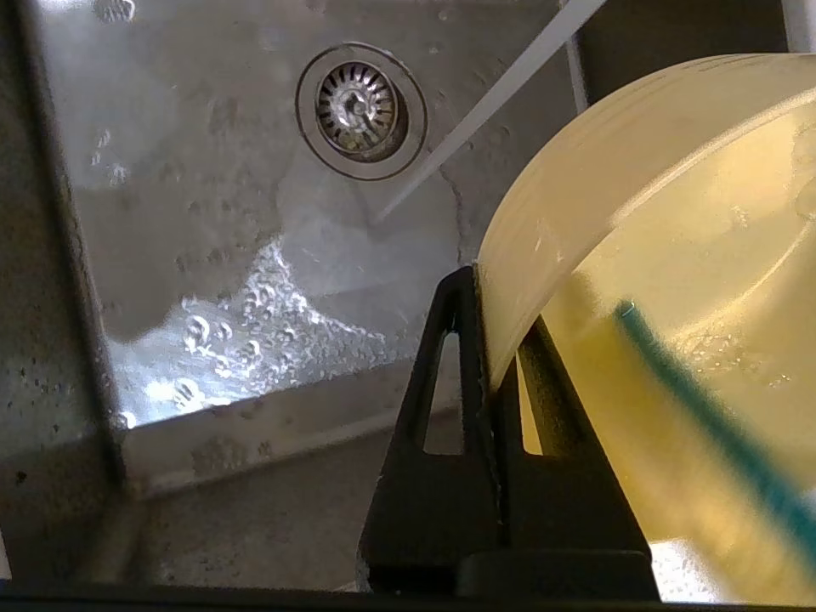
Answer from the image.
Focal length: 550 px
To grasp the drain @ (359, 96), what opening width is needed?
0.117 m
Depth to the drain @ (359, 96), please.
0.478 m
